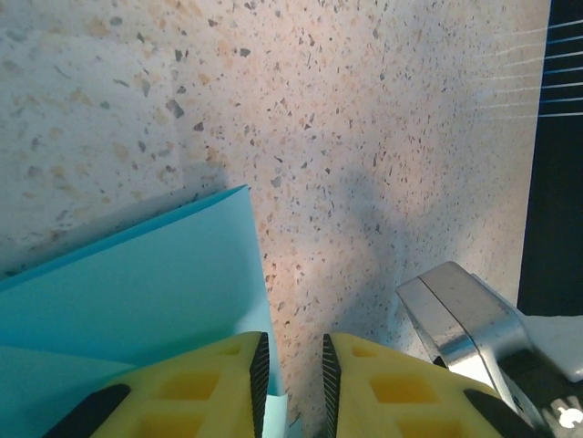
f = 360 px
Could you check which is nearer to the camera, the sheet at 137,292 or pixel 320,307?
the sheet at 137,292
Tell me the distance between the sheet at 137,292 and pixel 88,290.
~1.0 cm
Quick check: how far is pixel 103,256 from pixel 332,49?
~10.3 cm
